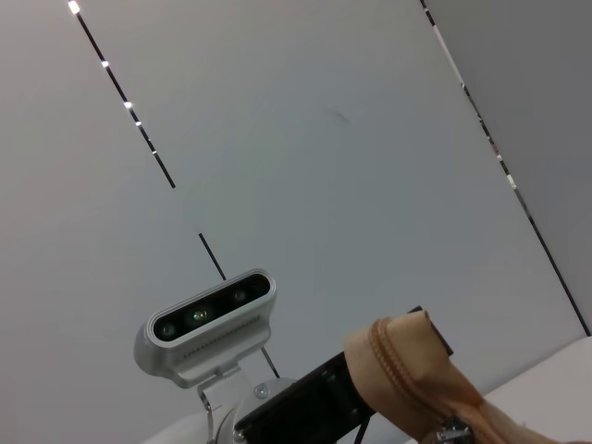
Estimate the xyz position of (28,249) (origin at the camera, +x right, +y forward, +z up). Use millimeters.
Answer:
(-345, 713, -33)

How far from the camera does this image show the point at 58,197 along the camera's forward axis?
716mm

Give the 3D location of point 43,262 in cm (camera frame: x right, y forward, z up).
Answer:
(-32.7, 71.6, -4.9)

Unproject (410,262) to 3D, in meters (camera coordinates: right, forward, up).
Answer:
(0.150, 0.780, -0.054)

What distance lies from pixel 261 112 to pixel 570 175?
39.6 centimetres

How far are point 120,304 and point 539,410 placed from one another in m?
0.55

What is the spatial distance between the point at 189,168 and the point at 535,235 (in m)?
0.49

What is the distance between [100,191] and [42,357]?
0.733 ft

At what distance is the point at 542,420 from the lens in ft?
2.23

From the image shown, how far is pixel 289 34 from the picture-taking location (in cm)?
74.7

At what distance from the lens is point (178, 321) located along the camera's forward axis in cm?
33.1

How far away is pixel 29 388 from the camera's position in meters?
0.71

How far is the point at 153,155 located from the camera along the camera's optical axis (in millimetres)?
729

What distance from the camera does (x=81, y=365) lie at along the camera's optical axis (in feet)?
2.38

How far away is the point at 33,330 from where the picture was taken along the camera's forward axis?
71.5 cm

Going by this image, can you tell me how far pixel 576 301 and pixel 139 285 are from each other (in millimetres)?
600

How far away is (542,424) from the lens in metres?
0.67

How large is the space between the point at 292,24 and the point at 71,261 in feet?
1.38
